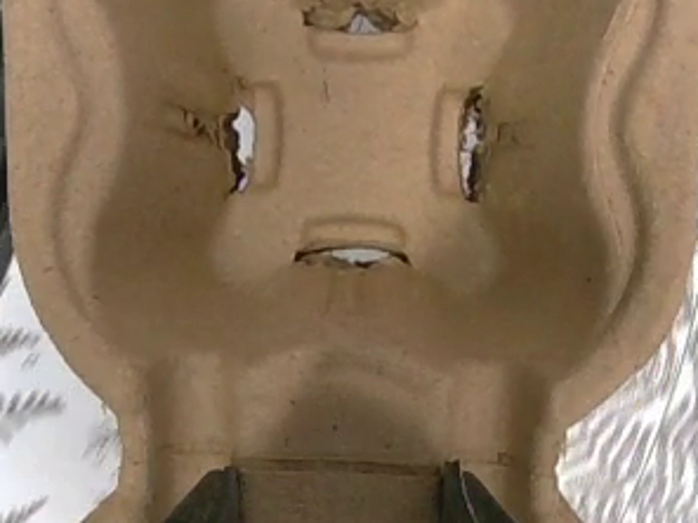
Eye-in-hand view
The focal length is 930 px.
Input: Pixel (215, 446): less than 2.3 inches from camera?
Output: no
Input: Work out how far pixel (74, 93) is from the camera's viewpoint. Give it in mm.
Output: 138 millimetres
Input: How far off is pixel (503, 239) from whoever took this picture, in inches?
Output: 6.4 inches
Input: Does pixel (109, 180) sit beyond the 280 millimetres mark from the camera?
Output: no
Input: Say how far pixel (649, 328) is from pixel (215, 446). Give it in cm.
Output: 6.9 centimetres
